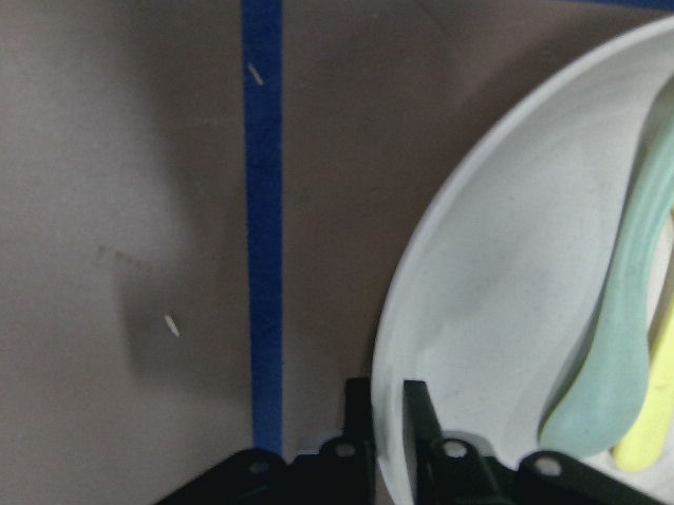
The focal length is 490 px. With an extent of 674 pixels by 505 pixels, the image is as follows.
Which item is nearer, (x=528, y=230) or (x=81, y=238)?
(x=81, y=238)

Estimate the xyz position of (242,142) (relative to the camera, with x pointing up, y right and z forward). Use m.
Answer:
(0.029, -0.025, 0.130)

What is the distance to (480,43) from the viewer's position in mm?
137

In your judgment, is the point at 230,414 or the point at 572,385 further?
the point at 572,385

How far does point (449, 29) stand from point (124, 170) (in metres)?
0.09

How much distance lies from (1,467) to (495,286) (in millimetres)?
158

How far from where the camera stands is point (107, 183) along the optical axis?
4.90 inches

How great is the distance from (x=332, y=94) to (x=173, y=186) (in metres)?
0.05

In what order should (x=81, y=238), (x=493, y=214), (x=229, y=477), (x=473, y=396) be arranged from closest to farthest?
1. (x=229, y=477)
2. (x=81, y=238)
3. (x=493, y=214)
4. (x=473, y=396)

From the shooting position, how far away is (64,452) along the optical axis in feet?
0.48

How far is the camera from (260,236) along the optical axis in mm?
140

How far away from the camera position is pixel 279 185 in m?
0.14

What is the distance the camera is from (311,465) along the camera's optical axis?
114mm

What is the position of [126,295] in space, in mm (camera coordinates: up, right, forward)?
(-12, -58, 135)

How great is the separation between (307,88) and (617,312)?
134mm

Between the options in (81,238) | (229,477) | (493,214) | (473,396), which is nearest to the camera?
(229,477)

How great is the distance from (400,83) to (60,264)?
0.10 meters

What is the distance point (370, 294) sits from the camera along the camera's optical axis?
0.513 ft

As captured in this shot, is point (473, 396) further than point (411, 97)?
Yes

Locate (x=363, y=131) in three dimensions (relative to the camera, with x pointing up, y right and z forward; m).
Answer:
(0.034, 0.008, 0.137)

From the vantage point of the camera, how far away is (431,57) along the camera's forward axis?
13.5cm

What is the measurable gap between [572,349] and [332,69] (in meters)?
0.13

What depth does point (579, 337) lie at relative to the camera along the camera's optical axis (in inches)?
6.86
